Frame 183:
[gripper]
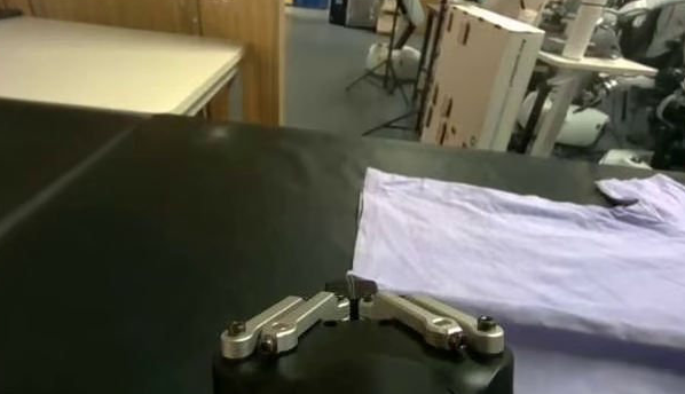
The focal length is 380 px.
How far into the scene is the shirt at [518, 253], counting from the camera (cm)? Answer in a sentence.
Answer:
It's about 38.5 cm away.
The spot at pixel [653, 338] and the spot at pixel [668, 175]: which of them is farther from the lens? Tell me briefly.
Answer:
the spot at pixel [668, 175]
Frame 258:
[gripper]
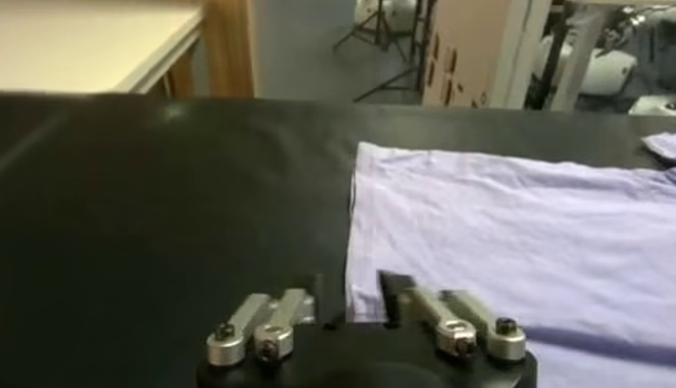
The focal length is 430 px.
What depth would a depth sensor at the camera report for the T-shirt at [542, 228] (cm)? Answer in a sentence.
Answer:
It's about 35.0 cm away.
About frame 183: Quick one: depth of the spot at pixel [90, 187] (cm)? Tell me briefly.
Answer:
41.2 cm or so.
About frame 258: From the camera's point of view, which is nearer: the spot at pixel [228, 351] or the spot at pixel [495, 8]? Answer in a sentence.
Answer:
The spot at pixel [228, 351] is closer.
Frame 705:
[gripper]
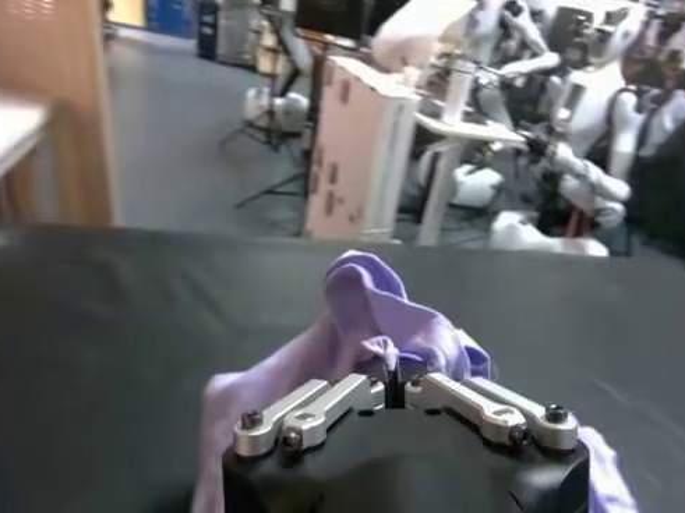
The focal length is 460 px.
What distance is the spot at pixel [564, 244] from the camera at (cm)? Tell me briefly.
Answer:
About 213.2 cm.
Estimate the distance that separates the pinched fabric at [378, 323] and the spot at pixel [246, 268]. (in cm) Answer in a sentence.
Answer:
They're about 35.4 cm apart.
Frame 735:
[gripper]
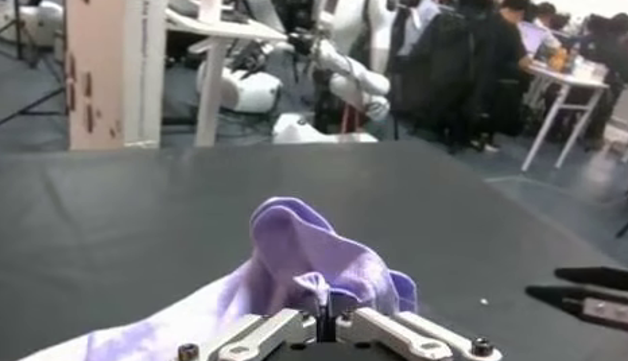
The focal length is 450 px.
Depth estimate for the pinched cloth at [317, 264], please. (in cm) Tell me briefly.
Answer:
Estimated at 24.8 cm.
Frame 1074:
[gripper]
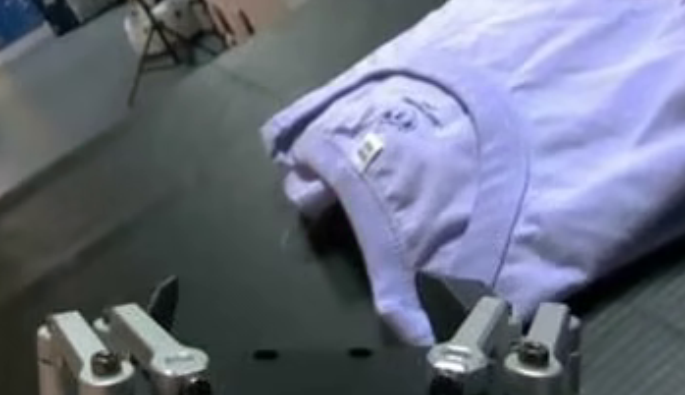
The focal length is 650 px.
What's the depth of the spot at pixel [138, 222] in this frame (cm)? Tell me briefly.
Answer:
About 38.5 cm from the camera.
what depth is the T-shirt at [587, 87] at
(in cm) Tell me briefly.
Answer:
Somewhere near 24.7 cm.
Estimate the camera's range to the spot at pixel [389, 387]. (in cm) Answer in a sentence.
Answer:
I'd say 16.5 cm.
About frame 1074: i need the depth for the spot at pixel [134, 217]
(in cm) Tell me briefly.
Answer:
39.5 cm or so.
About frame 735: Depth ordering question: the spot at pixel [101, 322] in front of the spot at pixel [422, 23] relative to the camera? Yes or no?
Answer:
Yes
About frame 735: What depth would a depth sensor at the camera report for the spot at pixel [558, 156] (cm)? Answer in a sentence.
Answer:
The depth is 367.2 cm.
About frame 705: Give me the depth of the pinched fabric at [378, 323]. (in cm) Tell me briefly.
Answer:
Maybe 24.5 cm.
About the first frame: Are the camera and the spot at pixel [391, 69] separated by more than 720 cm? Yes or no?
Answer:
No
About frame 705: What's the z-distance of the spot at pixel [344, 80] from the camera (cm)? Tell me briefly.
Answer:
Close to 158.4 cm.
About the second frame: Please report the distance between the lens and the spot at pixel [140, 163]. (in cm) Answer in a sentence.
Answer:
It's 41.3 cm away.
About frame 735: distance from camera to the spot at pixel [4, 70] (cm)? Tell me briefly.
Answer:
270.6 cm.
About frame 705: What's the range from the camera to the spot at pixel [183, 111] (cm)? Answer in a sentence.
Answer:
It's 383.6 cm away.
